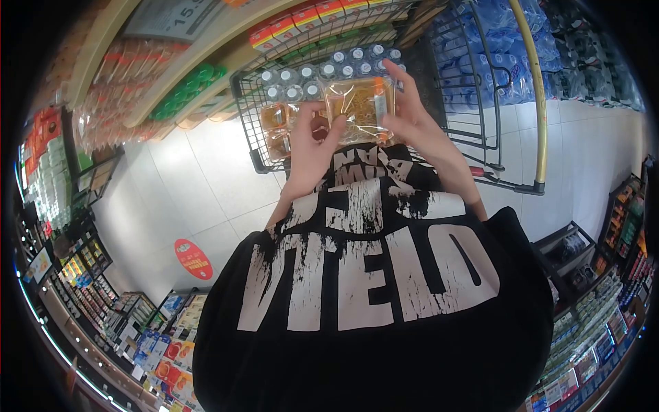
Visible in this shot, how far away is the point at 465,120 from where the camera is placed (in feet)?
3.106

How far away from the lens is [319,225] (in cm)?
24.9

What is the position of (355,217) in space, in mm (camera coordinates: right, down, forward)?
(24, 4, 276)

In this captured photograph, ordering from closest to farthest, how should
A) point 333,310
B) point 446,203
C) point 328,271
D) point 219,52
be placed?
1. point 333,310
2. point 328,271
3. point 446,203
4. point 219,52

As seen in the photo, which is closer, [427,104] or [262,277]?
[262,277]

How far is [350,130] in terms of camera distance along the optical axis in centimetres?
28.0

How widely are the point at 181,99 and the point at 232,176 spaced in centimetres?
93.5

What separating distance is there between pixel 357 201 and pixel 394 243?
7.9 cm

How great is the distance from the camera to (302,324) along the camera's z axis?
0.552 ft

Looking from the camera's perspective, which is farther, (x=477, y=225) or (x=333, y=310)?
(x=477, y=225)

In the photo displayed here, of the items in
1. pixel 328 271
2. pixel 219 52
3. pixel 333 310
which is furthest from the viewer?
pixel 219 52

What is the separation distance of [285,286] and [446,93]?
37.57 inches

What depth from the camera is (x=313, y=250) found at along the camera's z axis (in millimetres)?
221

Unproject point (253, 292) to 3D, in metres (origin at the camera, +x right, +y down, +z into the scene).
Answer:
(-0.095, 0.087, 0.216)

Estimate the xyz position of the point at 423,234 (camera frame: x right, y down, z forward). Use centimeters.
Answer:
(9.6, 2.2, 22.3)

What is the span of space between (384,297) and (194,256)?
2.407 meters

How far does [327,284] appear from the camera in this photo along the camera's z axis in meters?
0.204

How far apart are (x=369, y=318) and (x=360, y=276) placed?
5.2cm

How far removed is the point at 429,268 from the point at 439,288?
0.083ft

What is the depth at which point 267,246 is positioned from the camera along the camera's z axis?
26.0 cm

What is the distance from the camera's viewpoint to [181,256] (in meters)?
1.957

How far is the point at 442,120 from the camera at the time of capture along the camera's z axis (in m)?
0.509
